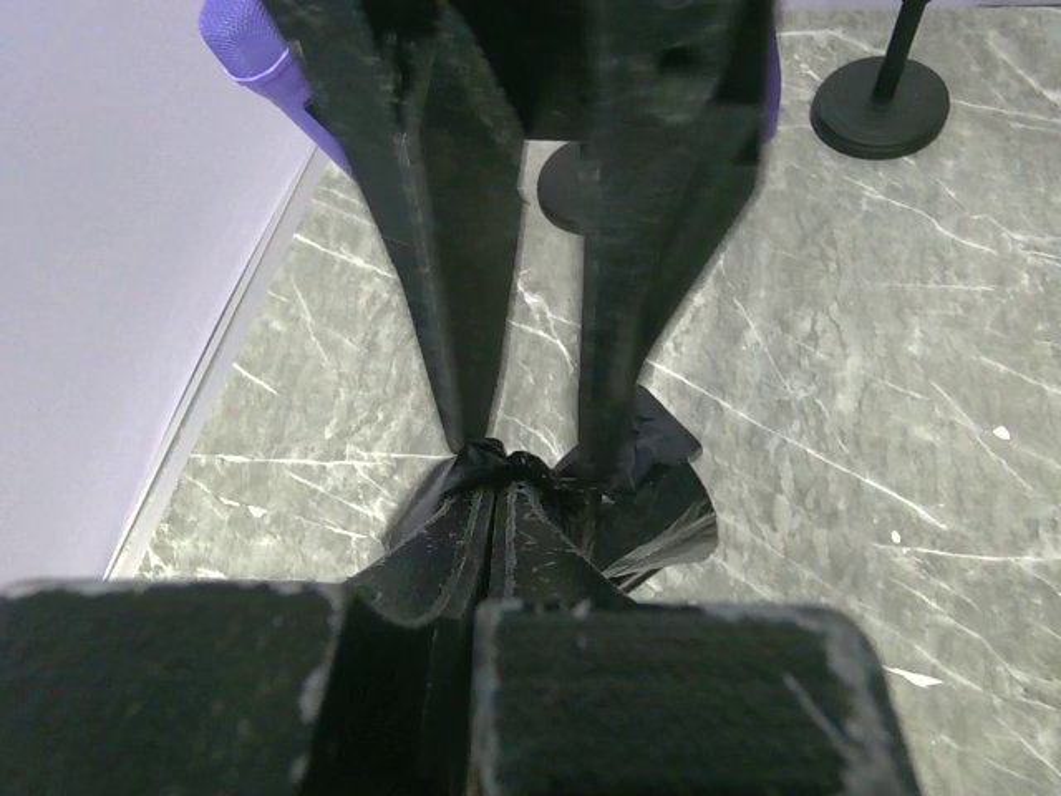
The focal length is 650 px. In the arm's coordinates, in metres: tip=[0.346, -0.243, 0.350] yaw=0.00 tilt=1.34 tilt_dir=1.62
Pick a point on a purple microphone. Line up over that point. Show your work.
Purple microphone: at (237, 29)
Spot straight below the gripper: (638, 637)
Gap right in the image ~ -0.174 m
Gap up in the image ~ 0.291 m
Image right, in the arm's axes = (cos(yaw), sin(yaw)) = (cos(0.00), sin(0.00)) = (1.000, 0.000)
Image up, in the arm's axes = (-sin(yaw), cos(yaw)) = (0.000, 1.000)
Move = gap right * image right + gap up * image up = -0.174 * (1.000, 0.000) + 0.291 * (0.000, 1.000) = (-0.174, 0.291) m
New position = tip + move = (0.346, -0.243) + (-0.174, 0.291) = (0.172, 0.048) m
Length of the move = sqrt((-0.174)**2 + 0.291**2) = 0.339 m
Already lined up (within 0.02 m)? 0.339 >= 0.02, so no
